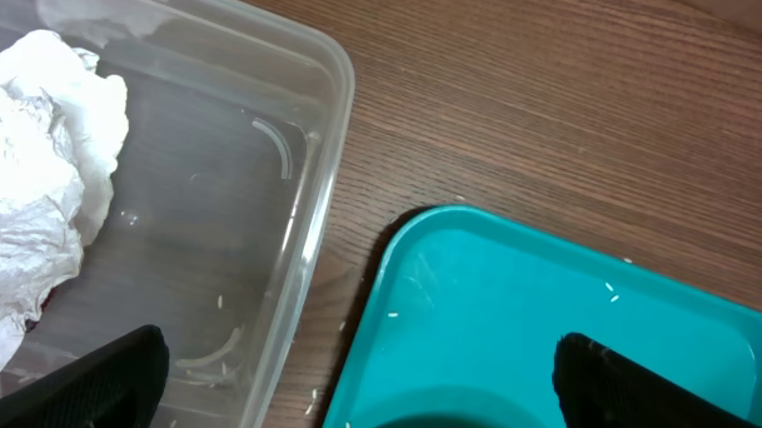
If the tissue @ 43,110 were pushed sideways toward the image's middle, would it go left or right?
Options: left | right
right
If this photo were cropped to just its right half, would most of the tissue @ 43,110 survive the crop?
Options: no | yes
no
